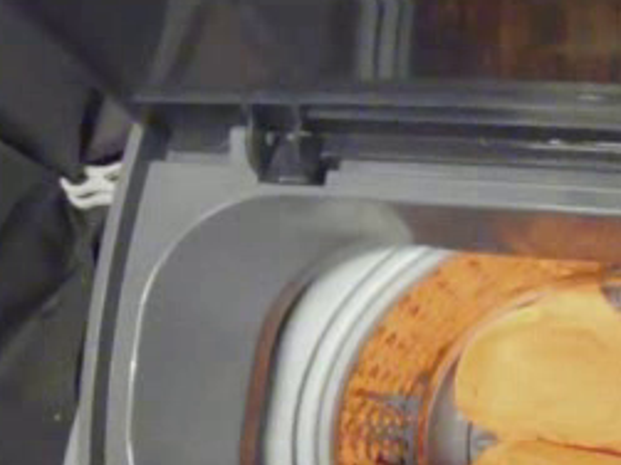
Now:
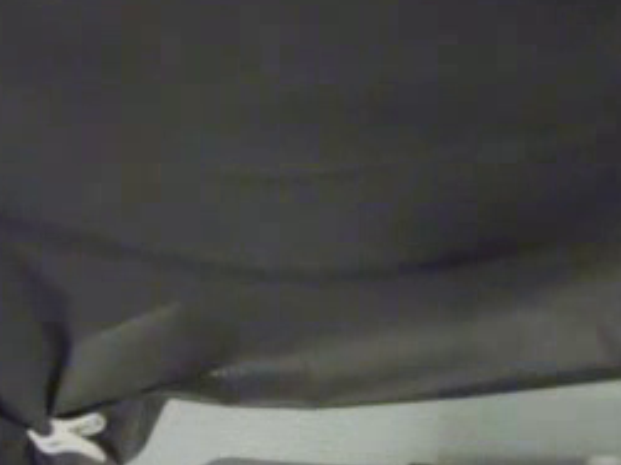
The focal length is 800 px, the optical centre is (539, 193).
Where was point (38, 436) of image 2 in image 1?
[70, 186]
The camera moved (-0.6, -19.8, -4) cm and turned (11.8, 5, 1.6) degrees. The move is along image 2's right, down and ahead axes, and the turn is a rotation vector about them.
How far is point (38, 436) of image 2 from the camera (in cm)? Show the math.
Match in image 1: (70, 186)
Lens distortion: too large to triangulate
Depth ≈ 94.7 cm
